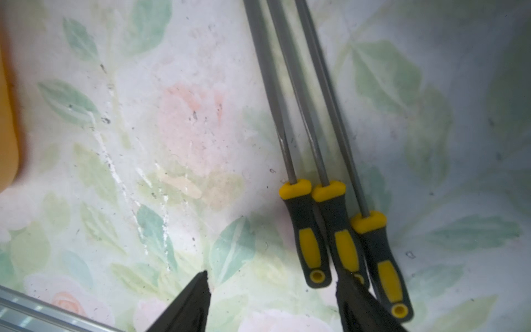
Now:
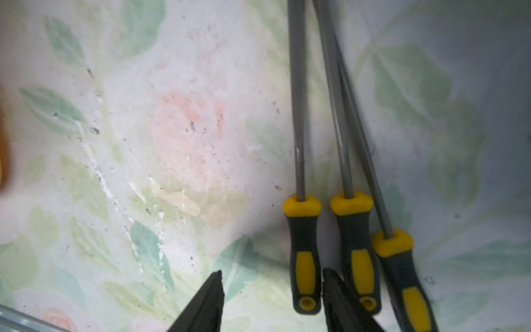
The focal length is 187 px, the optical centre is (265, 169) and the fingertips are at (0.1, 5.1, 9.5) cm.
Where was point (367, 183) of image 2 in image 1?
[346, 168]
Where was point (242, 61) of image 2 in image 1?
[239, 56]
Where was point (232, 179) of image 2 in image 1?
[230, 163]
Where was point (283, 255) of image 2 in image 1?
[277, 233]
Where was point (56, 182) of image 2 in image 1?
[68, 169]
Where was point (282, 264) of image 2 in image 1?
[277, 242]
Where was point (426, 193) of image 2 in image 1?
[403, 173]
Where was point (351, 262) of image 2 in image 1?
[335, 242]
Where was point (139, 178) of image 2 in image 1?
[146, 164]
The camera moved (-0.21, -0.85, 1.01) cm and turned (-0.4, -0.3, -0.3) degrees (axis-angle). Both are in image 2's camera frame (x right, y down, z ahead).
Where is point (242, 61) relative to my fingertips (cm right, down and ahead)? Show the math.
Same point in image 1: (239, 56)
Lens distortion: small
Corrected for the turn = (239, 56) rotated by (0.4, 0.3, 0.3) degrees = (240, 54)
Shift in y = 54 − 61 = -7 px, too small to triangulate
Estimated depth ≈ 7.8 cm
Right of the camera ≈ -1.0 cm
Down from the camera ≈ -4.2 cm
Offset = (right, down, depth) − fingertips = (-1.0, -4.2, 7.8) − (0.1, 5.1, 9.5) = (-1.1, -9.3, -1.7) cm
Would the fingertips close on that exact spot? no
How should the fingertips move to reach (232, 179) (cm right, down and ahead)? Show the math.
Same point in image 1: (230, 163)
Lens distortion: small
Corrected for the turn = (230, 163) rotated by (0.4, 0.3, 0.3) degrees = (231, 162)
Shift in y = 162 − 179 = -17 px
Pixels from centre = 162 − 169 = -7 px
Depth = (focal length × move down − pixels from centre × move ahead) / shift = (187 × (-0.85) − (-7) × 1.01) / (-17) = (-158.95 − (-7.07)) / (-17) = -151.88 / (-17) = 8.9 cm
Right of the camera = (x − centre x) × depth / focal length = (232 − 265) × 8.9 / 187 = -1.6 cm
Down from the camera = (y − centre y) × depth / focal length = (179 − 169) × 8.9 / 187 = 0.5 cm
Offset = (right, down, depth) − fingertips = (-1.6, 0.5, 8.9) − (0.1, 5.1, 9.5) = (-1.7, -4.6, -0.6) cm
Would the fingertips close on that exact spot? no
